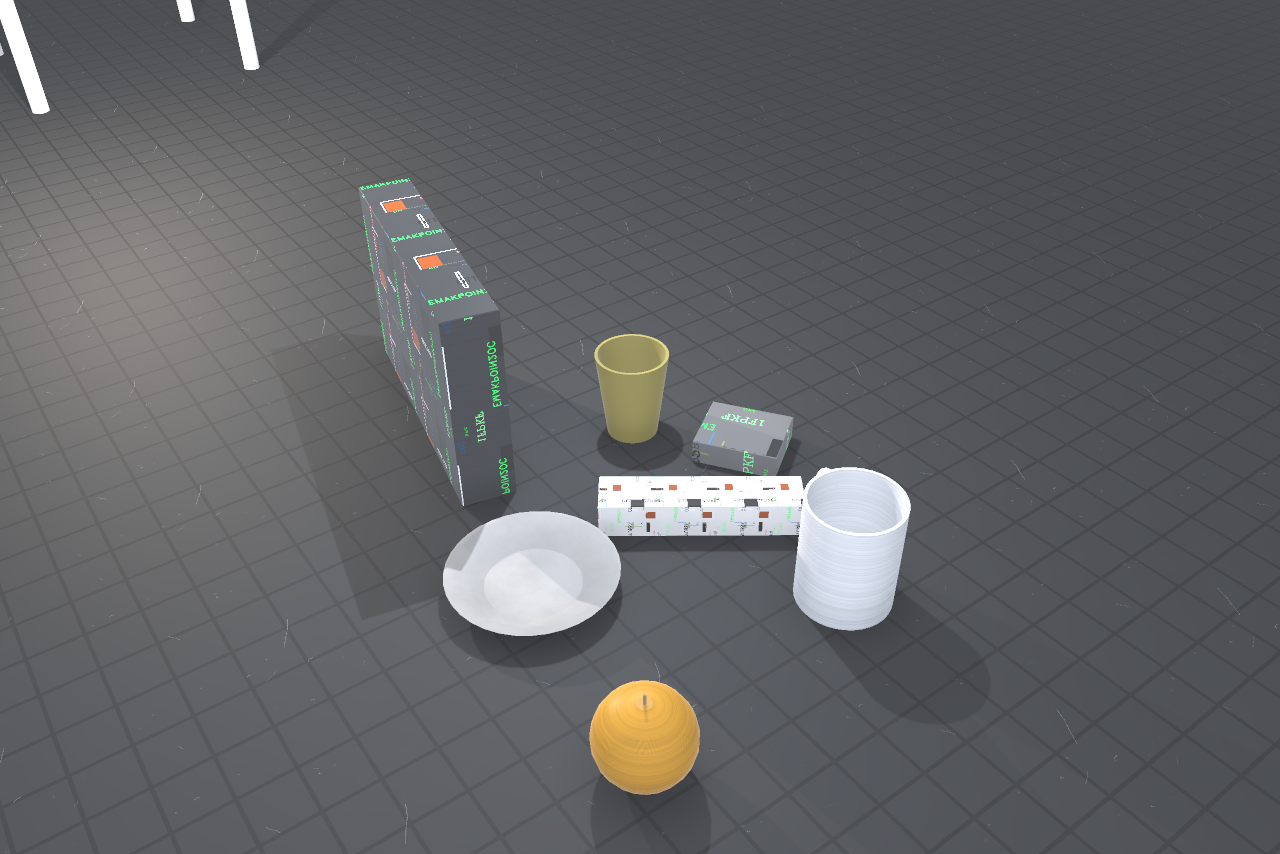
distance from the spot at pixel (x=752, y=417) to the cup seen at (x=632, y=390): 13.4 cm
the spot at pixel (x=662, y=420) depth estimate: 118.3 cm
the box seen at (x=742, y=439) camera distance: 111.2 cm
